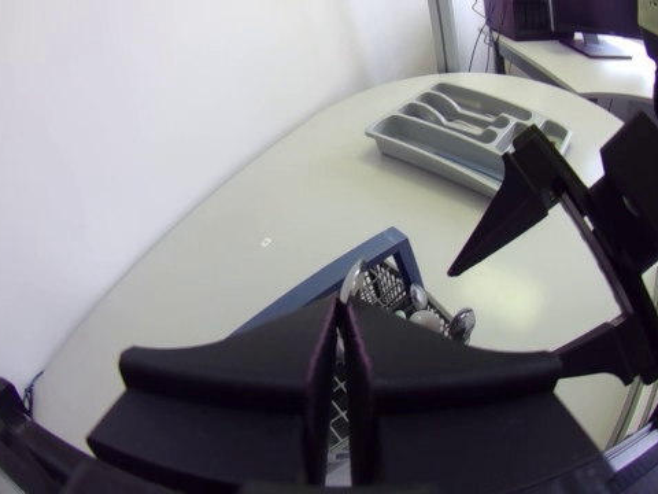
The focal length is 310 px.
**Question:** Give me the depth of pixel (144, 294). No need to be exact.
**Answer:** It's about 57 cm away.

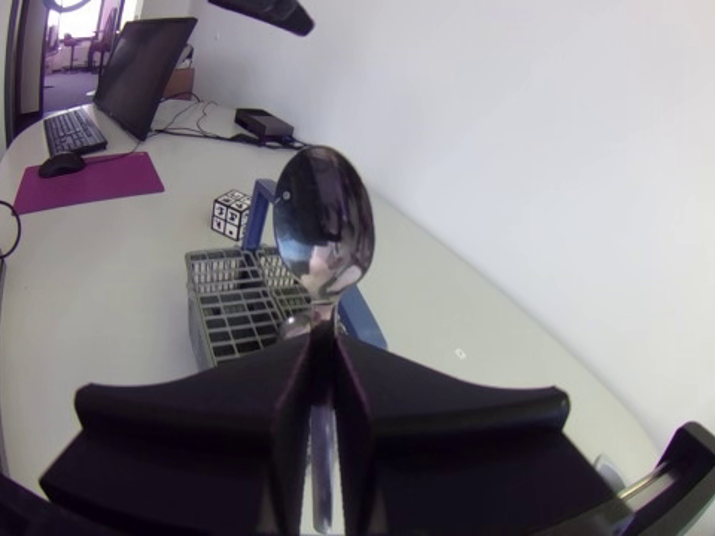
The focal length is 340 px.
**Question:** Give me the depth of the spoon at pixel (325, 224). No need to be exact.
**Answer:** It's about 9 cm away.

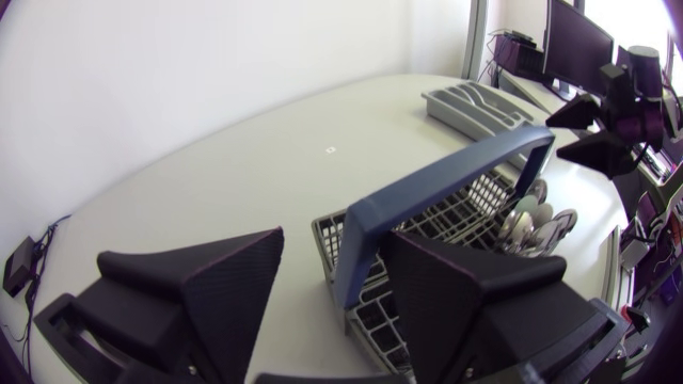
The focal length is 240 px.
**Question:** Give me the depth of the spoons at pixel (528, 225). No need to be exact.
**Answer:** It's about 16 cm away.

